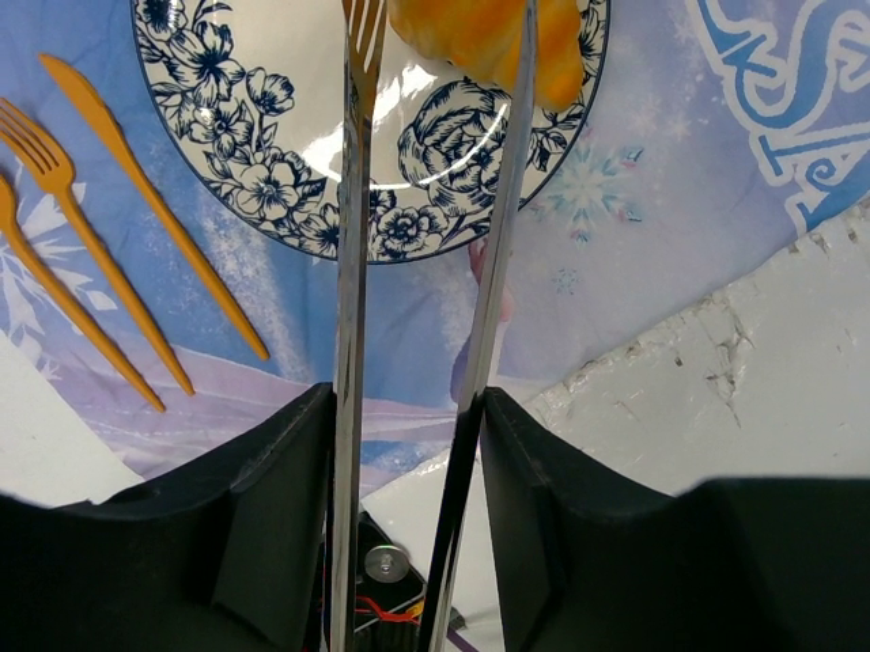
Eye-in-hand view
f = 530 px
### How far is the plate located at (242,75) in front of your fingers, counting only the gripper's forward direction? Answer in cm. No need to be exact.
18 cm

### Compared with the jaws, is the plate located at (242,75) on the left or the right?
Left

